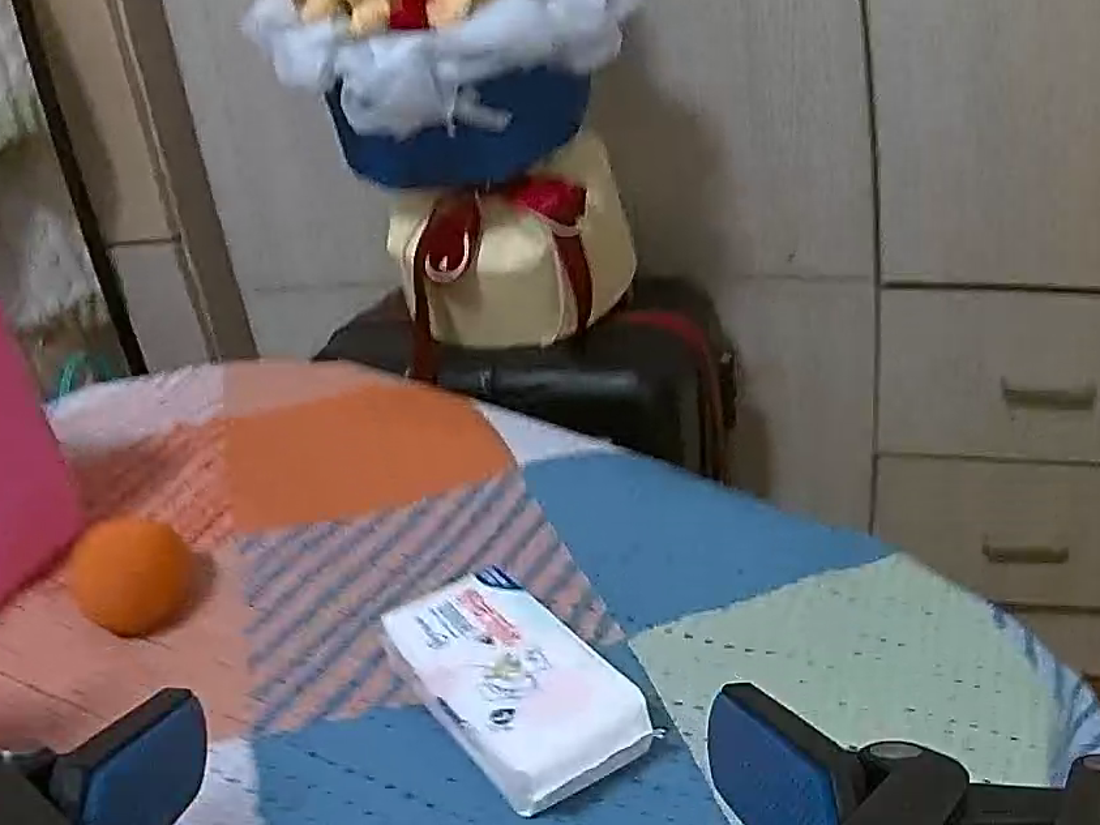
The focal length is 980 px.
Looking through the camera, the orange ball is about 32.6 centimetres away.
Measured from the camera, the white wet-wipe pack is 25.6 centimetres away.
The width across the white wet-wipe pack works out to 4.5 centimetres.
distance from the orange ball seen at column 127, row 572 to the white wet-wipe pack seen at column 525, row 695 is roughly 15.2 centimetres
